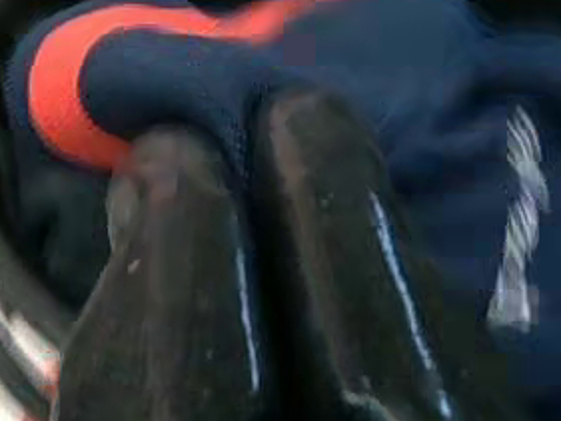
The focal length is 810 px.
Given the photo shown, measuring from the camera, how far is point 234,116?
0.092 meters

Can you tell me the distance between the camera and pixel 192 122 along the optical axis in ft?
0.297

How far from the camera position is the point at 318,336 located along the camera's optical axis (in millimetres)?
63

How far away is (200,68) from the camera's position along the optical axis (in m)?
0.095

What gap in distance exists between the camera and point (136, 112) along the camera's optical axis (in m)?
0.095

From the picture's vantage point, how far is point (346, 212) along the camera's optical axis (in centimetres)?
6.9

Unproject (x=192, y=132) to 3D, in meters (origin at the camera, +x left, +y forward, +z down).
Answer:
(0.009, 0.086, -0.008)

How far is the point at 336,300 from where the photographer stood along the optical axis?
0.063 meters

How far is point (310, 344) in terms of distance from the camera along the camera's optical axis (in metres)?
0.063

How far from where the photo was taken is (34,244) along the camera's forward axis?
23.6 centimetres
